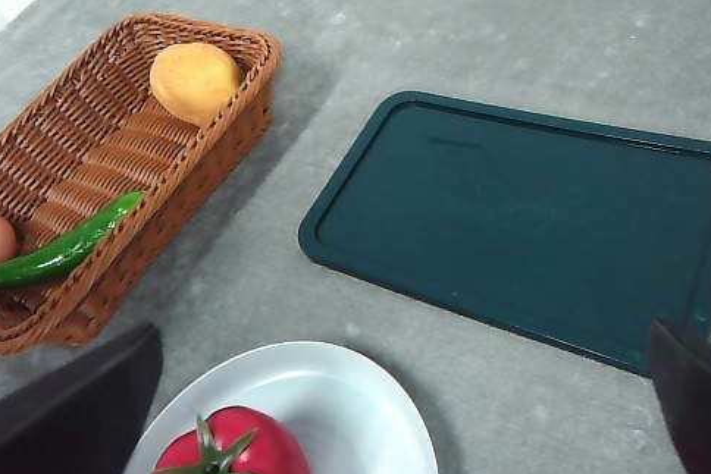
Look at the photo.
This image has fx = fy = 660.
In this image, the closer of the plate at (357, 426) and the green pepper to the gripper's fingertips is the plate.
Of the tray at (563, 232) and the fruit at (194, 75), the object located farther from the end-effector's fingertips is the fruit.
